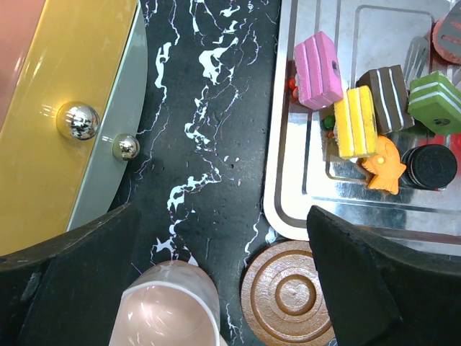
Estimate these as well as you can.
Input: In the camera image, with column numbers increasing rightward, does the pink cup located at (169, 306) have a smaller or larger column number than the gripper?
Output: smaller
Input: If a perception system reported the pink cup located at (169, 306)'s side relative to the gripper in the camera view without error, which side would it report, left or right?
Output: left
